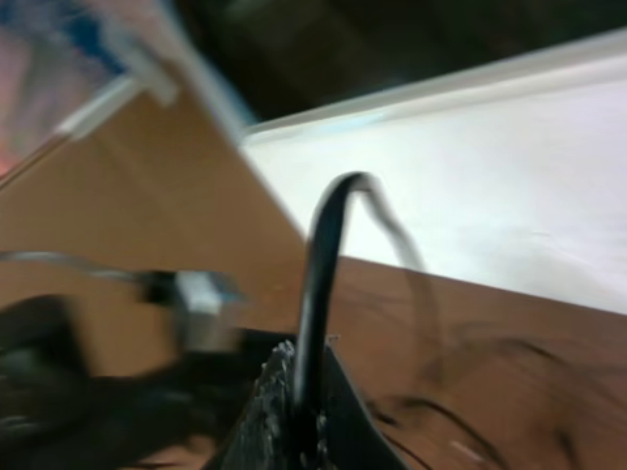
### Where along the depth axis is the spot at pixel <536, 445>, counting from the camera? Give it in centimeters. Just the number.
53.2

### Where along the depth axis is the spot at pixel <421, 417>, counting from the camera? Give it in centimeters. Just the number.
64.1

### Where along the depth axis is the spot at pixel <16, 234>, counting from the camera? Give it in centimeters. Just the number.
78.9

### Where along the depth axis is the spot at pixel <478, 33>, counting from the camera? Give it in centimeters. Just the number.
51.4

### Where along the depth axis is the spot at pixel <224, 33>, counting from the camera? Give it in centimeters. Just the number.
85.3

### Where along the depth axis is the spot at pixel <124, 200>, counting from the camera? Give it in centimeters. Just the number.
89.5

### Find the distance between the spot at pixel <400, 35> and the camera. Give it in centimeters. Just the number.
58.7

